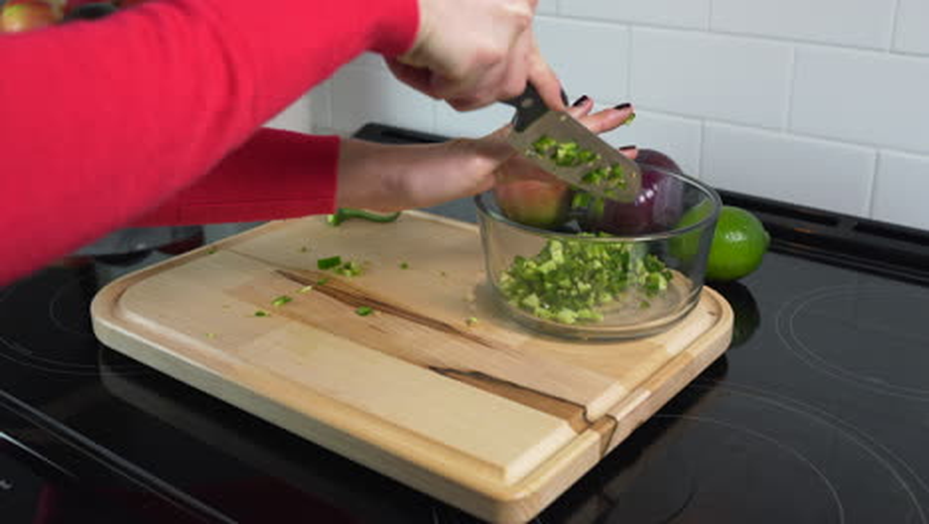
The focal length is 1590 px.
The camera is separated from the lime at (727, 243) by 124.0 cm.
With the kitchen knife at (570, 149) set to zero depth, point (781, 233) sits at 20.4 cm.
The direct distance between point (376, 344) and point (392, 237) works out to 20.3 cm.
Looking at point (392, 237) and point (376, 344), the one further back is point (392, 237).
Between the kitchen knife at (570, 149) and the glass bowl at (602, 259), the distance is 8.2 cm.
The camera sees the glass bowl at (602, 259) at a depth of 114.7 cm.
